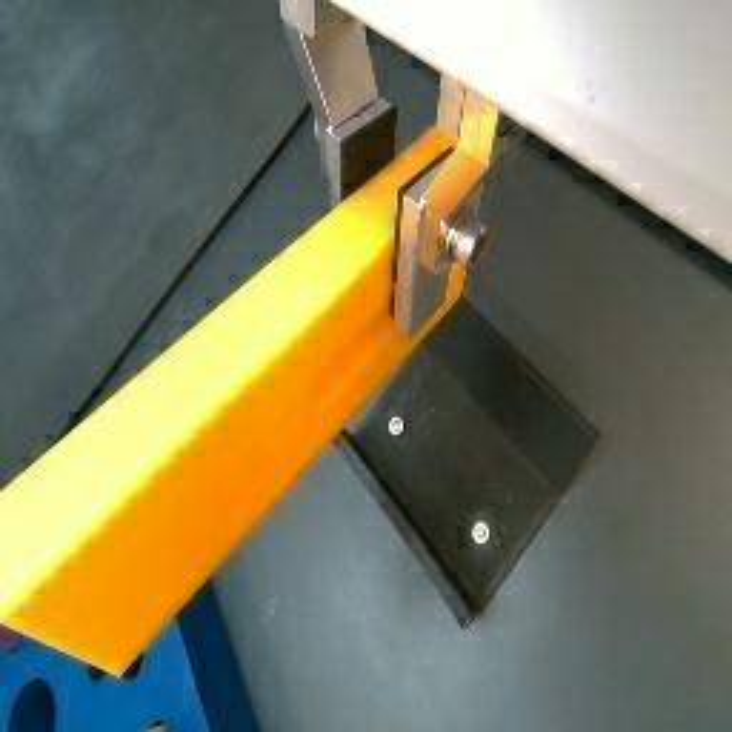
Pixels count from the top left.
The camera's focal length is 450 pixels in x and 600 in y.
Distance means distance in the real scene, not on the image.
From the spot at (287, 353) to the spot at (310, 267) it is 22 millimetres.
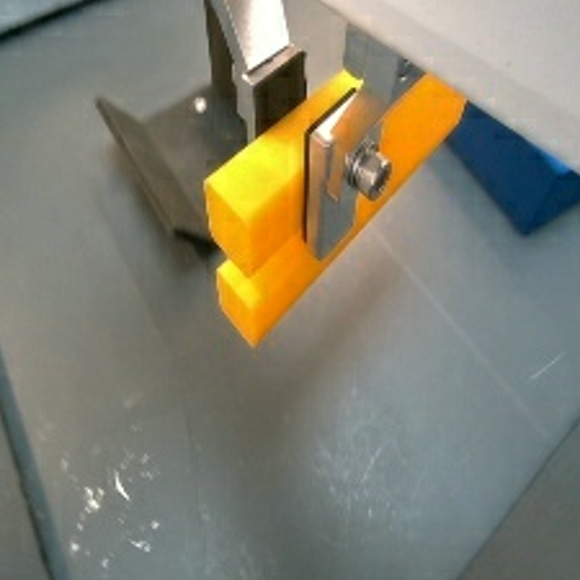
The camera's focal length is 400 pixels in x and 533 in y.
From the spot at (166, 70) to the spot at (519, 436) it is 357 millimetres.
